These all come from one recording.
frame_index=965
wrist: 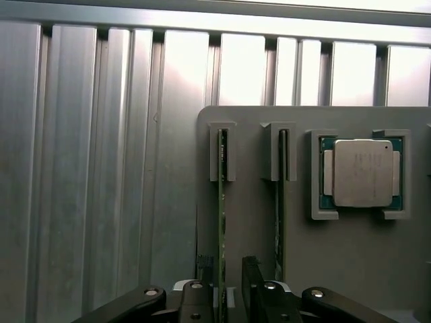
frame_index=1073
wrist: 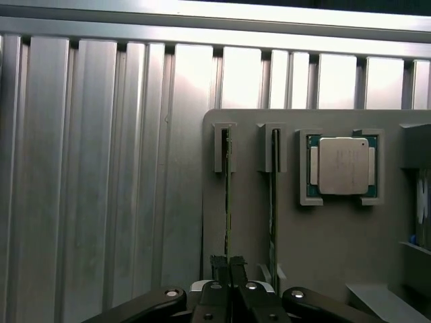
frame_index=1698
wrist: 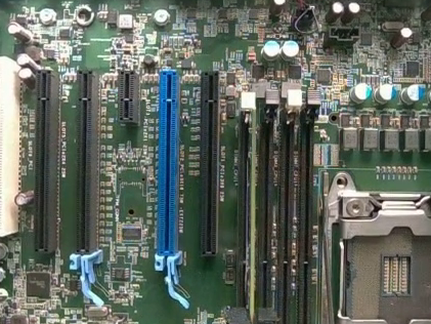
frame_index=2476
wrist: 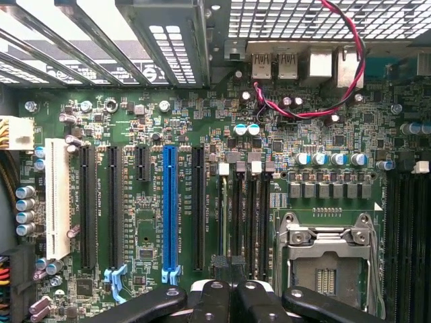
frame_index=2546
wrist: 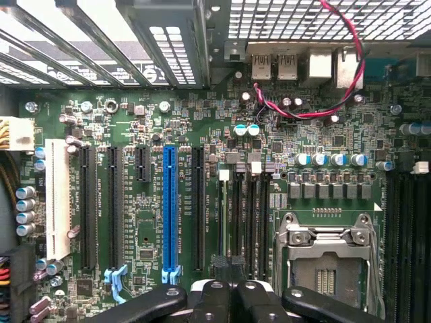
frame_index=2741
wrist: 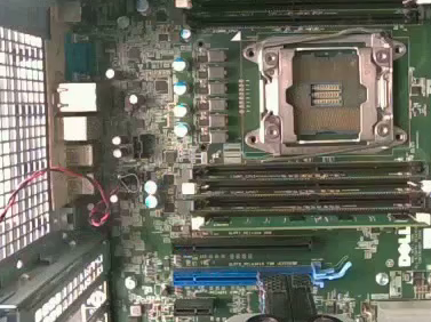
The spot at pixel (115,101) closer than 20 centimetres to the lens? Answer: No
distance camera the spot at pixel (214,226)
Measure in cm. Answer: That's 30.0 centimetres.
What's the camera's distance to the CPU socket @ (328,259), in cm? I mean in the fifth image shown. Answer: Roughly 19.5 centimetres from the viewpoint.
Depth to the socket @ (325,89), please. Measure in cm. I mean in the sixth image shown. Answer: It's 28.0 centimetres away.
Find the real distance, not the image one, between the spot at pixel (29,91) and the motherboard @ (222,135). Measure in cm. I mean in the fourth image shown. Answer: Best guess: 14.8 centimetres.
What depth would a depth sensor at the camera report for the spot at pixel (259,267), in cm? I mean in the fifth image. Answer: Approximately 19.7 centimetres.
